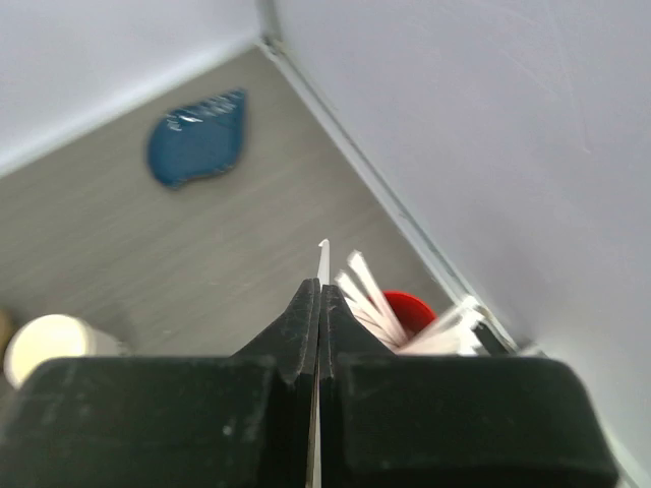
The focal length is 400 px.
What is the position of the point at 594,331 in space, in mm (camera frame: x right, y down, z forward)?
(281, 93, 414)

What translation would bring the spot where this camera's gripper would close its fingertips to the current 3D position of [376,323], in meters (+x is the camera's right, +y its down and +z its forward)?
(0.057, 0.069, 0.284)

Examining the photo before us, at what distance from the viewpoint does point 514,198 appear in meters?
0.41

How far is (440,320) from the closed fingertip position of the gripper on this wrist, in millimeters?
281

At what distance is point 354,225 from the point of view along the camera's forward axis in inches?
24.45

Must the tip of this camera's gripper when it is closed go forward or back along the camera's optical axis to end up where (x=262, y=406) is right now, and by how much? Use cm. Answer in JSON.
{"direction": "back", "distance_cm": 11.2}

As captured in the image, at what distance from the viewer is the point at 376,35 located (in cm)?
47.4

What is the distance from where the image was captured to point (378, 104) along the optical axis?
57.4 cm

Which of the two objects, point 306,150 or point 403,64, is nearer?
point 403,64

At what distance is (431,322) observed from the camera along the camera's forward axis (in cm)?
42.0

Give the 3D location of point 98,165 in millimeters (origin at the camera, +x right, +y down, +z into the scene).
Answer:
(-399, -136, 688)

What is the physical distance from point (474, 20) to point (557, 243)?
0.728 feet

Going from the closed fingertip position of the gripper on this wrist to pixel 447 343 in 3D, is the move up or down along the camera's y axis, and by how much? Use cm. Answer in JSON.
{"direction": "down", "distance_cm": 7.7}

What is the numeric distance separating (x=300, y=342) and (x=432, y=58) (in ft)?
1.31

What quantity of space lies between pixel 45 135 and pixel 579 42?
816mm

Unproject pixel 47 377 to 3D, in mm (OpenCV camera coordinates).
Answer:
(-24, 11, 33)

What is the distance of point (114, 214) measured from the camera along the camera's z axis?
2.142ft

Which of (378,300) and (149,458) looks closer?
(149,458)

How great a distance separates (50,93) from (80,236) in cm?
25.2

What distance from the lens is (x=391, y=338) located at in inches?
17.46

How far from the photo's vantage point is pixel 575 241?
36.7cm

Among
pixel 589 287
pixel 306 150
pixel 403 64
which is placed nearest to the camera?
pixel 589 287

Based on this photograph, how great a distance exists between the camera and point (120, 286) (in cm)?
61.0

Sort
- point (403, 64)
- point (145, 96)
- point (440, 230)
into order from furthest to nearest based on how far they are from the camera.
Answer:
point (145, 96), point (440, 230), point (403, 64)

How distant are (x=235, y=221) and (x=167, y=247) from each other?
11.4cm

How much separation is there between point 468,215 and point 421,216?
0.438 ft
